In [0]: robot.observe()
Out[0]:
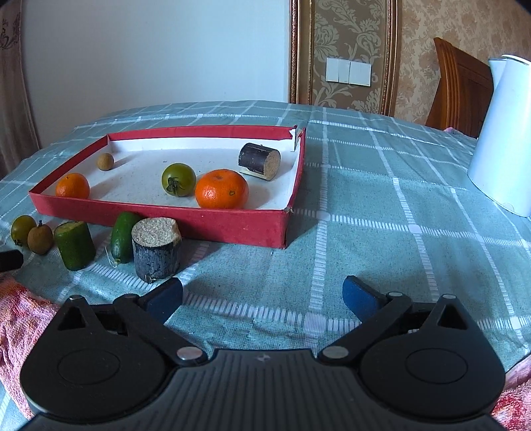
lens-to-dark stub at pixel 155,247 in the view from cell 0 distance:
14.4 centimeters
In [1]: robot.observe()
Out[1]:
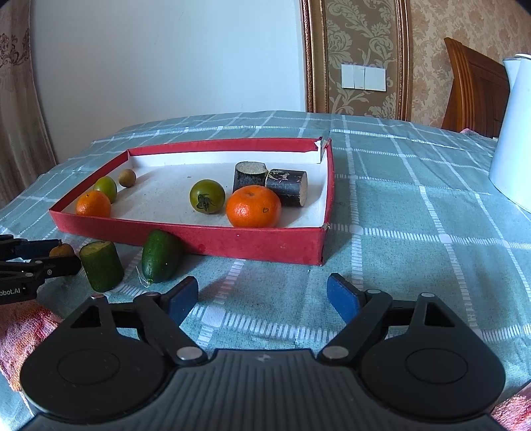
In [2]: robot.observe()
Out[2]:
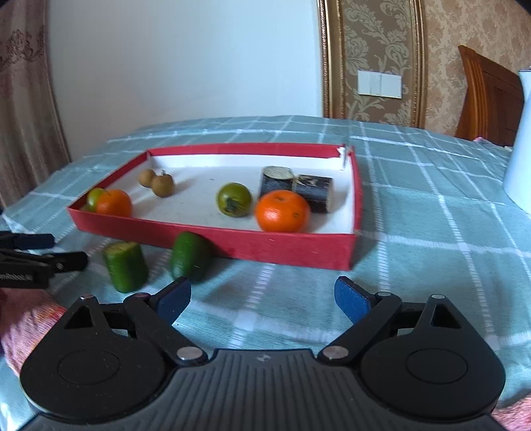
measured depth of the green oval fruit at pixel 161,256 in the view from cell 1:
16.8 centimeters
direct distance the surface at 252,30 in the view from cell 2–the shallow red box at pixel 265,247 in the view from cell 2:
89.1 centimeters
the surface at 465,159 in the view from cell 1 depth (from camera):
34.3 centimeters
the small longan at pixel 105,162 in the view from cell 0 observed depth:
29.1 centimeters
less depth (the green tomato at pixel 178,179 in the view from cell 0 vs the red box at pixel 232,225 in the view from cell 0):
the red box
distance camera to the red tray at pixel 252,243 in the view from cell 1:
17.4 centimeters
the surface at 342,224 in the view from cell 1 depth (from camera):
21.8 centimeters
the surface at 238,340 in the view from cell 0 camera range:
12.8 centimeters
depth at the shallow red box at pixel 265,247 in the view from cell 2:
17.9 centimeters
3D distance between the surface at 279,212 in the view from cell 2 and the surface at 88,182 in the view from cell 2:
40.3 centimeters
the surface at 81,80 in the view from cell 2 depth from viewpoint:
78.0 centimeters
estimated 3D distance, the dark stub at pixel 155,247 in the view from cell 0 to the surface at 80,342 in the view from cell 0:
9.8 centimeters
